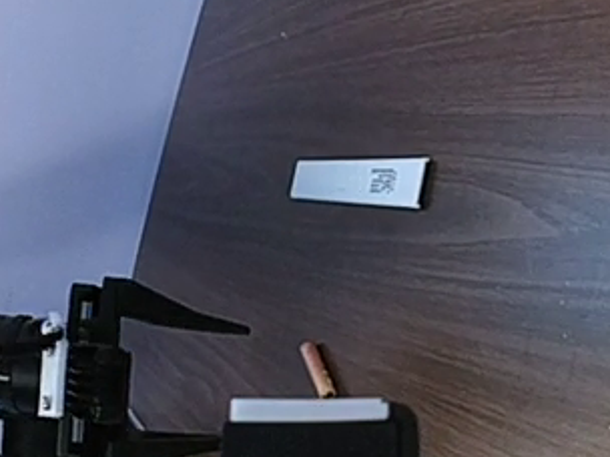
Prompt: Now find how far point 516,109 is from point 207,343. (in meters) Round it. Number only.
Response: 0.36

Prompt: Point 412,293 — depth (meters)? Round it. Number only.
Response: 0.37

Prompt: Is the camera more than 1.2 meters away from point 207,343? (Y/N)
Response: N

